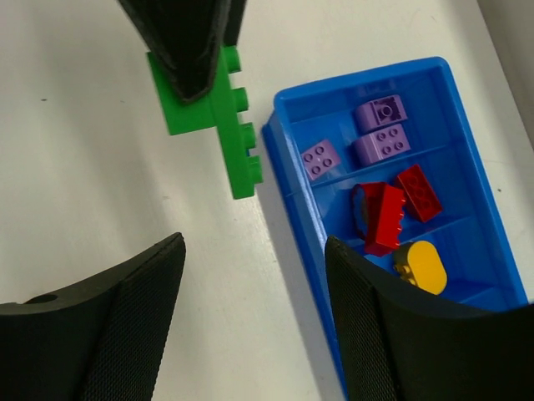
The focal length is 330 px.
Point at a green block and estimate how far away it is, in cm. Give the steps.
Pixel: (218, 109)
Endpoints: (169, 131), (237, 117)
Span in pixels = √((237 − 169)² + (131 − 117)²) = 69 px
Physical span ≈ 2.8 cm
Depth = focal length × physical span / span in pixels = 330 × 2.8 / 69 = 13.4 cm
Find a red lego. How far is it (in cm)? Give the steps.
Pixel: (423, 205)
Endpoints: (404, 171), (430, 218)
Span in pixels = √((430 − 404)² + (218 − 171)²) = 54 px
Physical span ≈ 6.4 cm
Depth = focal length × physical span / span in pixels = 330 × 6.4 / 54 = 39.1 cm
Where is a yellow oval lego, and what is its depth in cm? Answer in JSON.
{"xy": [418, 261], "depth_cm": 36.3}
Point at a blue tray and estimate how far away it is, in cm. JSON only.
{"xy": [312, 113], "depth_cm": 36.8}
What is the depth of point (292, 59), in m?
0.40
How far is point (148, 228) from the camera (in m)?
0.34
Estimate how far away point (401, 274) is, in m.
0.38
